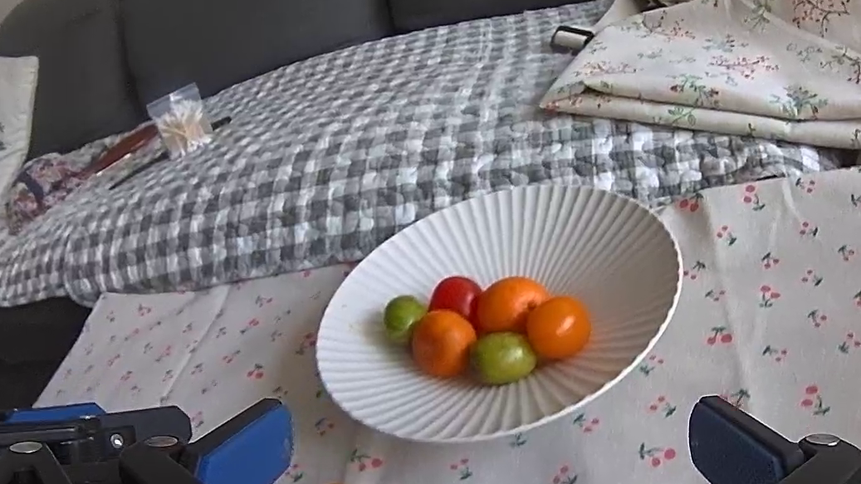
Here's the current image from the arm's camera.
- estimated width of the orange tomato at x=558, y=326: 1.3in
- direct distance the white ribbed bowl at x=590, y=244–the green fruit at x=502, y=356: 4.2in
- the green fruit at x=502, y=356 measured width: 1.3in
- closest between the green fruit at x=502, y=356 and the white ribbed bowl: The green fruit
